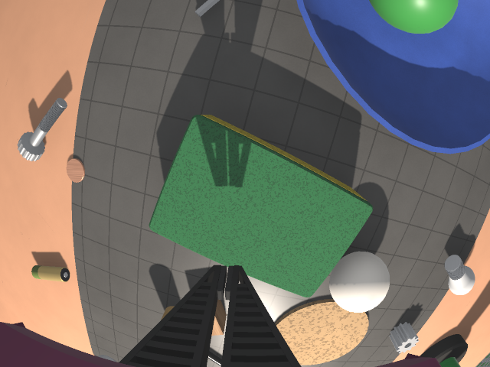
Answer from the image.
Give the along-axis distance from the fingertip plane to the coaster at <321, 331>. Close to 5.5 cm.
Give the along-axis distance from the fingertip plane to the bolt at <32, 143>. Close to 4.5 cm.
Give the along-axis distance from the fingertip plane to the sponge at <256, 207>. Close to 2.3 cm.
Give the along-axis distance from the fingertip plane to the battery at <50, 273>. Close to 5.0 cm.
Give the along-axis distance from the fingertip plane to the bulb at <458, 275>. Close to 3.5 cm.
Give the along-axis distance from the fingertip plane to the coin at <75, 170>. Close to 5.8 cm.
